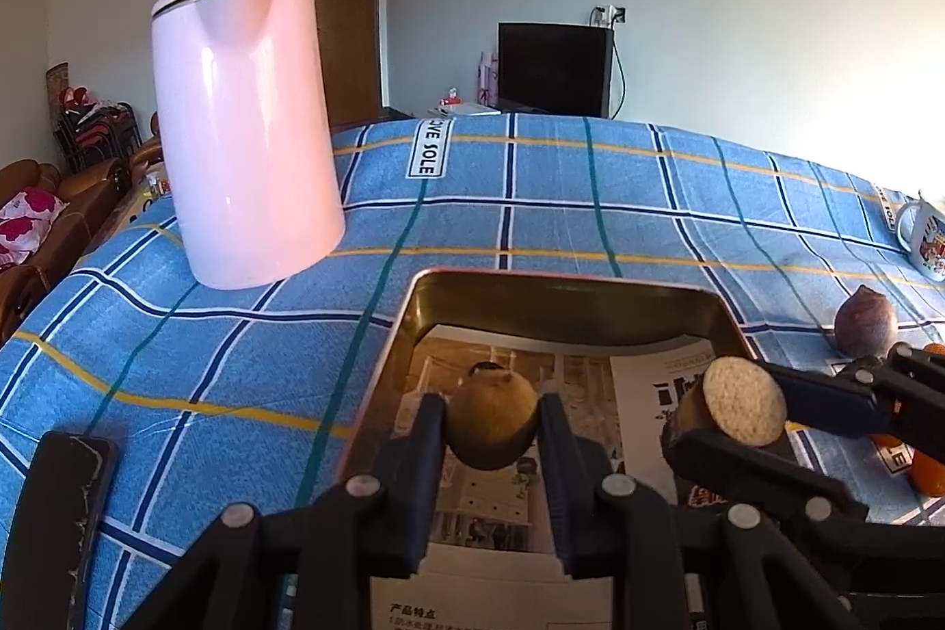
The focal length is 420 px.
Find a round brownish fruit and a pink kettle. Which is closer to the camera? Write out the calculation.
Round brownish fruit: at (493, 421), depth: about 10.4 cm
Pink kettle: at (247, 126), depth: about 20.9 cm
Depths: 10.4 < 20.9
Closer: round brownish fruit
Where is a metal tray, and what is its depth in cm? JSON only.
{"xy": [563, 299], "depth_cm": 19.7}
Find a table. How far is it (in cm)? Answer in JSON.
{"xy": [639, 189], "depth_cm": 36.6}
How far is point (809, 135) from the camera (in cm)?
95.1
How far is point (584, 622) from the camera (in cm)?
10.7
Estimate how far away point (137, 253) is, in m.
0.247
